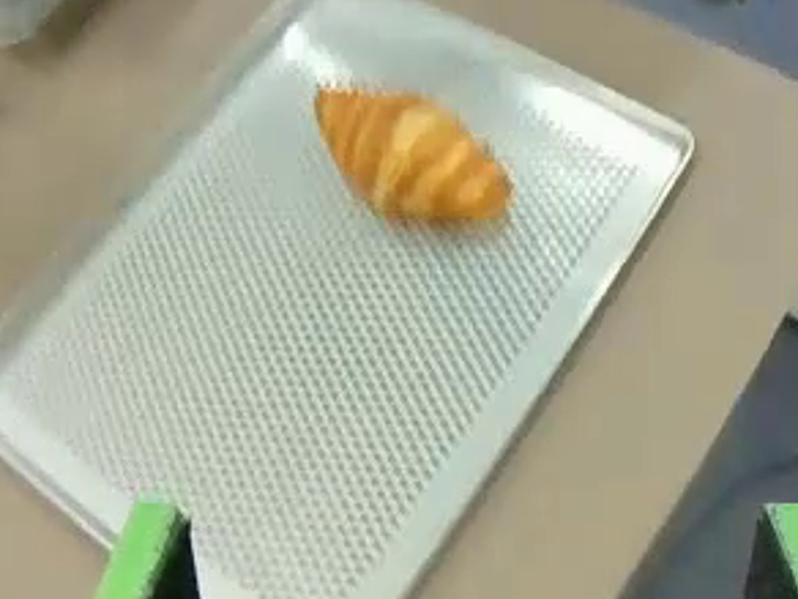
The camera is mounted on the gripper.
Okay, and how long is the golden flaky croissant? Answer: 10.5 cm
Quick check: width of the golden flaky croissant? Answer: 7.3 cm
What's the depth of the perforated metal tray at (274, 356) in this frame? Answer: 58.2 cm
